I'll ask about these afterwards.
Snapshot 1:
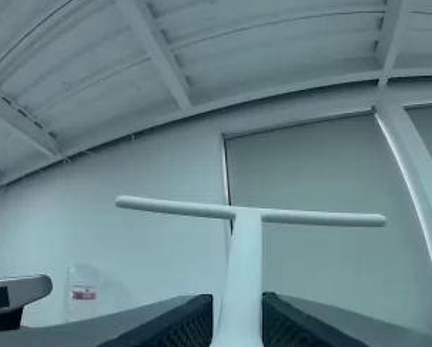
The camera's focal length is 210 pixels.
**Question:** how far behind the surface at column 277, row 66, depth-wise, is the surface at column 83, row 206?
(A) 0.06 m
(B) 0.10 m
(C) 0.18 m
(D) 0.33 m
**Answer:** D

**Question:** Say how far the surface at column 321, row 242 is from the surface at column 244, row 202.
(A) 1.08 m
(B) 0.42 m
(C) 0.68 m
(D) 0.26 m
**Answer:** C

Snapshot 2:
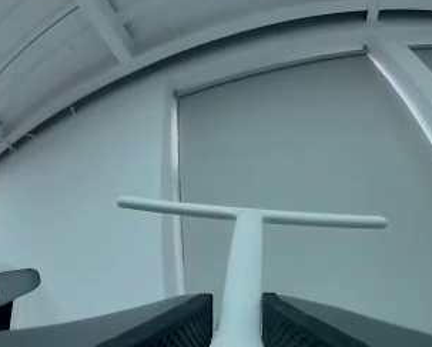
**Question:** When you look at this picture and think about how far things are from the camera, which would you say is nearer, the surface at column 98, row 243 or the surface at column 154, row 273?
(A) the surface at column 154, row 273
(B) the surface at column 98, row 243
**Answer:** A

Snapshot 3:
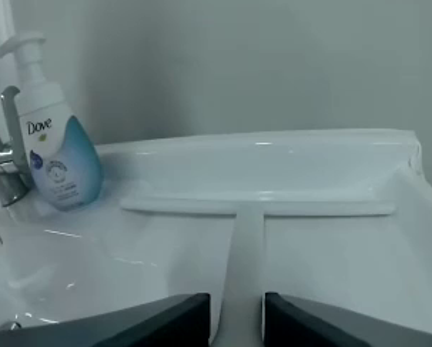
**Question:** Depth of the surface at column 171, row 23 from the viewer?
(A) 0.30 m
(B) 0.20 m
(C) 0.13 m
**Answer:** A

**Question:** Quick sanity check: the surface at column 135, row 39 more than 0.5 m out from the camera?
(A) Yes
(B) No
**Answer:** B

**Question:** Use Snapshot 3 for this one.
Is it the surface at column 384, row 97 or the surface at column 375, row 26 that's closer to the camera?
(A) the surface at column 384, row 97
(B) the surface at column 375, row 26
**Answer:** B

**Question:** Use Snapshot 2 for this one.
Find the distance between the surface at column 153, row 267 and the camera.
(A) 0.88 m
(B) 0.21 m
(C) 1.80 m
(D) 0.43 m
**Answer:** A

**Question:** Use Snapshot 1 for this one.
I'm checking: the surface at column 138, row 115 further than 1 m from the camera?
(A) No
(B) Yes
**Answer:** B

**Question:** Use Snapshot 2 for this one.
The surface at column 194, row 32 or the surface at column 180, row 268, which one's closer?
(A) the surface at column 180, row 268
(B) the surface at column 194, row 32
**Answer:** A

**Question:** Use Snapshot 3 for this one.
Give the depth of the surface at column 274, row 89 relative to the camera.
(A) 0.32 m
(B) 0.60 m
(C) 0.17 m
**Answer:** A

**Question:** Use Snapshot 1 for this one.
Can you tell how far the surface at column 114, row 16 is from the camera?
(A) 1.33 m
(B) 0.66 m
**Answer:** A

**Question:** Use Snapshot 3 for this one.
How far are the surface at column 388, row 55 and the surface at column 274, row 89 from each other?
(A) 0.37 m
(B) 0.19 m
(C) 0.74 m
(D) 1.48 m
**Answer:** B

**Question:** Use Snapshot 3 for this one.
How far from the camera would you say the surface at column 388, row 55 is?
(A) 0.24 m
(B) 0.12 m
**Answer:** A

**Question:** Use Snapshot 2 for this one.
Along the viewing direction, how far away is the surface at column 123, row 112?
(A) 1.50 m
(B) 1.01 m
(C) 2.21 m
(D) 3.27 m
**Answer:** A

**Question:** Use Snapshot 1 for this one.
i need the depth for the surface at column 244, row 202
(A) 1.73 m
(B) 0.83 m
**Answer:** A

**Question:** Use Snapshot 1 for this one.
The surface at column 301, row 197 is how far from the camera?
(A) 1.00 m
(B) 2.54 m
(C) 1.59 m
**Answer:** C

